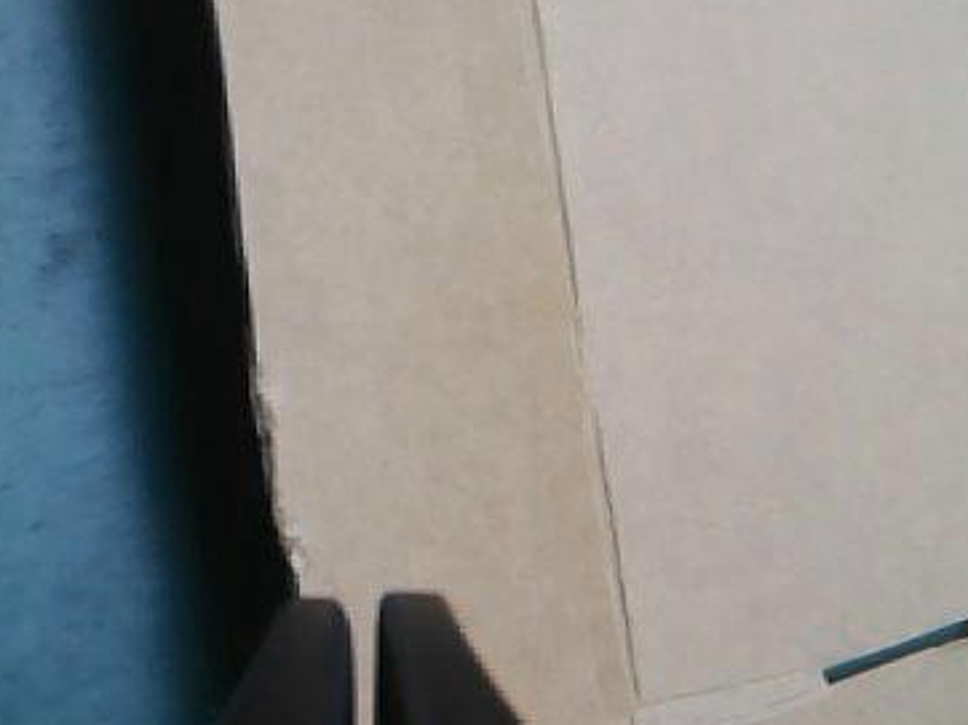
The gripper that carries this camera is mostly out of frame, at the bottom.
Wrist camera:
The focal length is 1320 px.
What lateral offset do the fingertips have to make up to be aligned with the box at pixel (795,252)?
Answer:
10.7 cm to the right
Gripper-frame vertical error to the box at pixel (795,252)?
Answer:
2.1 cm down
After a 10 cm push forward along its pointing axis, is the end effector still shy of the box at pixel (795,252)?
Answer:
yes
